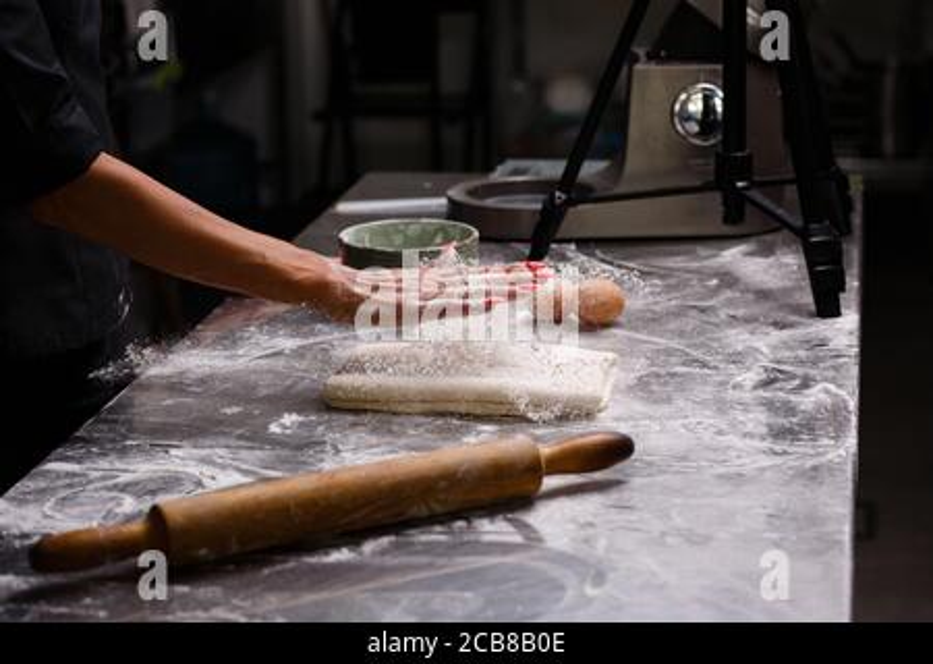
Do you think the green bowl near 407,243 or the wooden rolling pin near 332,501 is closer to the camera? Answer in a sentence. Between the green bowl near 407,243 and the wooden rolling pin near 332,501, the one more in the foreground is the wooden rolling pin.
Do you think the dough near 473,380 or the rolling pin handle near 92,546 is closer to the camera? Answer in a sentence. Between the dough near 473,380 and the rolling pin handle near 92,546, the one more in the foreground is the rolling pin handle.
Compare the wooden rolling pin near 332,501 with the rolling pin handle near 92,546 and say which is bigger. Answer in a sentence. Out of the wooden rolling pin near 332,501 and the rolling pin handle near 92,546, the one that is bigger in person is the wooden rolling pin.
